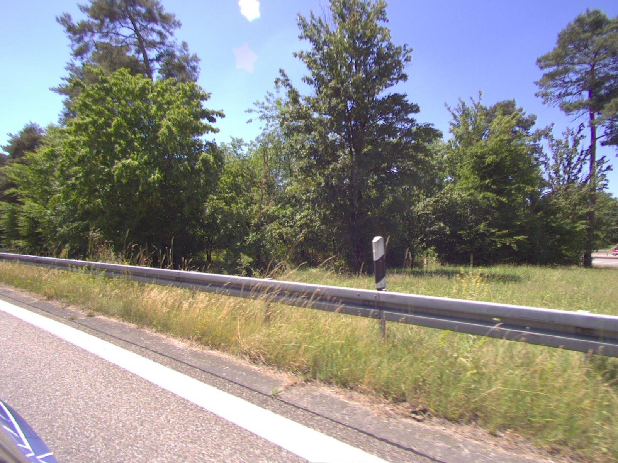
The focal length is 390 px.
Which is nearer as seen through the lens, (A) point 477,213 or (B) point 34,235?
(A) point 477,213

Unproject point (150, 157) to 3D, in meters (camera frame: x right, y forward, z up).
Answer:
(-5.17, 12.73, 2.34)

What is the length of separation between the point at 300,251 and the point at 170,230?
6633mm

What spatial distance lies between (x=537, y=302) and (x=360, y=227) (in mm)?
7008

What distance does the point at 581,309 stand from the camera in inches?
278

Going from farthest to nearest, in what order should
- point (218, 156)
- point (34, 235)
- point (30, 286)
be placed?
point (34, 235) → point (218, 156) → point (30, 286)

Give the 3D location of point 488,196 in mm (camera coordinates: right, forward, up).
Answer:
(9466, 20105, 1789)

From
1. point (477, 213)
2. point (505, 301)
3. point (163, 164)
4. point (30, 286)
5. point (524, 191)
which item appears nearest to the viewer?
point (505, 301)

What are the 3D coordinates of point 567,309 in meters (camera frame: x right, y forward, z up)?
(4.72, 6.90, -1.38)

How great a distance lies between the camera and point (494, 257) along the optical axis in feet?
66.7

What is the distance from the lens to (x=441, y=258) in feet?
67.5

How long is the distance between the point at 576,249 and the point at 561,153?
352 inches

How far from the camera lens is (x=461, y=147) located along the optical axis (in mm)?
24025

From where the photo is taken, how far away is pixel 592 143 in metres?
26.5

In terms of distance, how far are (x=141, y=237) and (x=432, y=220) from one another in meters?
14.9

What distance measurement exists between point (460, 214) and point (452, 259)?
12.1 feet

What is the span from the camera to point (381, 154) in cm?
1335

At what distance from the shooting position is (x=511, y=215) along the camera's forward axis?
2080 centimetres

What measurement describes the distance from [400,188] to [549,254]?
13.4m

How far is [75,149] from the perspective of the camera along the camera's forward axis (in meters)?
14.1

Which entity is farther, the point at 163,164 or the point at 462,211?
the point at 462,211

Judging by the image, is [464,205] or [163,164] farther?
[464,205]

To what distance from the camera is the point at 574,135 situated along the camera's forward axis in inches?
1071
